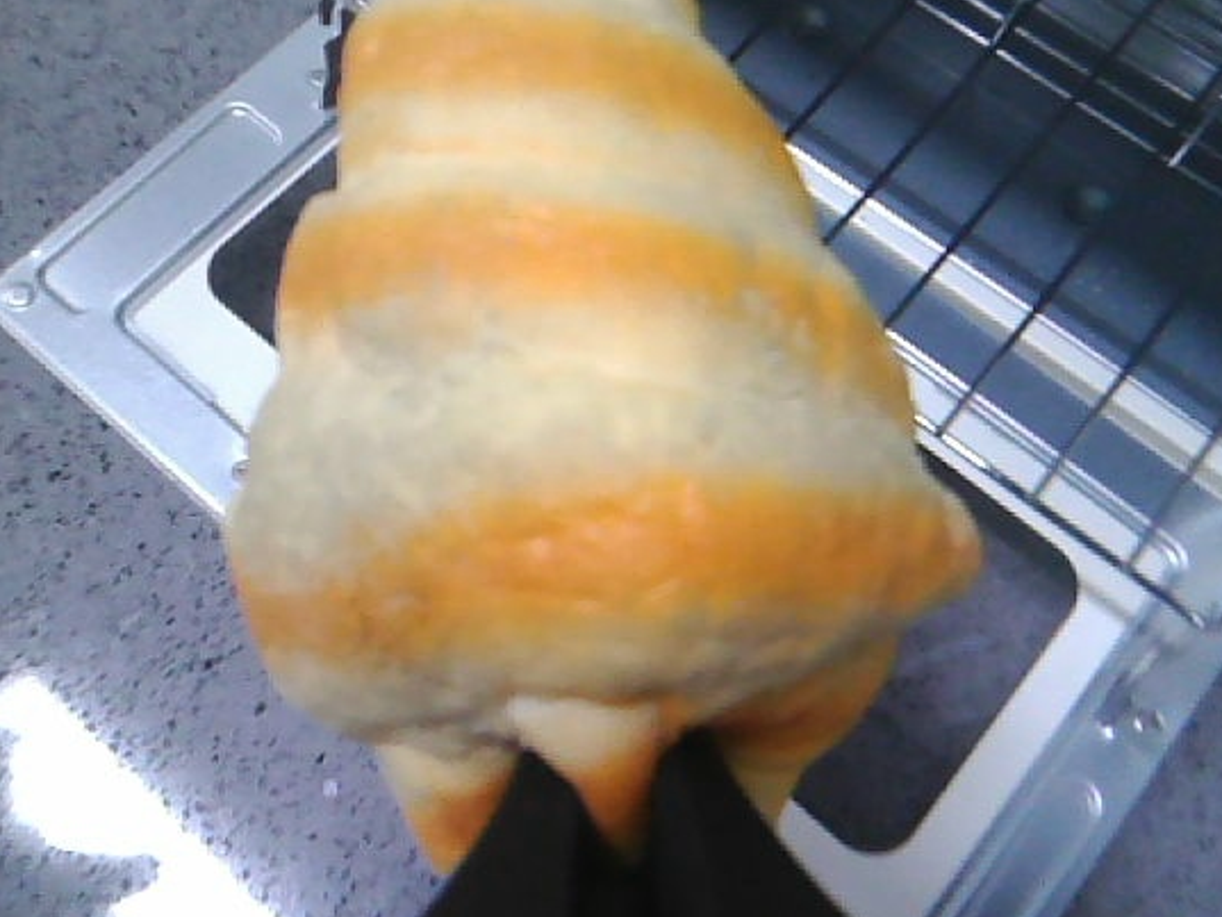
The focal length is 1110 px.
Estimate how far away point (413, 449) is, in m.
0.09
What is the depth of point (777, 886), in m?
0.08
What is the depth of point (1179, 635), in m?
0.27
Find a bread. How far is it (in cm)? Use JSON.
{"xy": [567, 435], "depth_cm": 9.1}
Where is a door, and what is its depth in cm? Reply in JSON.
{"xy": [1068, 731], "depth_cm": 25.9}
